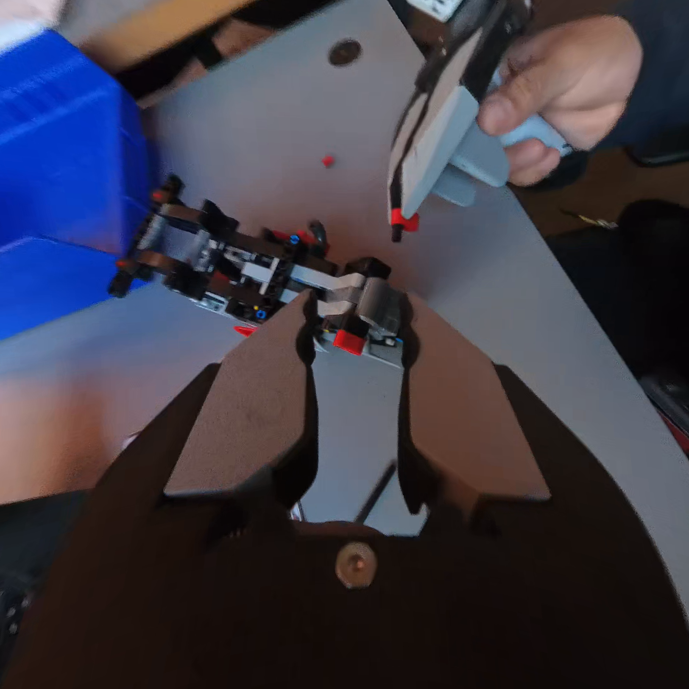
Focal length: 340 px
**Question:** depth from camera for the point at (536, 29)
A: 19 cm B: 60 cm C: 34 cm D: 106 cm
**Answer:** D

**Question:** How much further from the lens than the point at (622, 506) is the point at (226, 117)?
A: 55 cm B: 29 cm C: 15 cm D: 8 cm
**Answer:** B

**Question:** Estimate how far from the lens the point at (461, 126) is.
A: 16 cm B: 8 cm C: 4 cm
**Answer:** A

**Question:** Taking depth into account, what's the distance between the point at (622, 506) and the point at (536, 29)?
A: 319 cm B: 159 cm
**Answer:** B

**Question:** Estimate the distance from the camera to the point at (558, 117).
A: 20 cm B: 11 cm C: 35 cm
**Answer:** A

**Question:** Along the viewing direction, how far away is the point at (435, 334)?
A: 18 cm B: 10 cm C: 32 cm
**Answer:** B

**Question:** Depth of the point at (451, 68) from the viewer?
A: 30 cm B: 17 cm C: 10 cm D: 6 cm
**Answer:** B

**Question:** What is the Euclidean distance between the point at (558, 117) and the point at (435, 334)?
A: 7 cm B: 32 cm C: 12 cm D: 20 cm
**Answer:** D

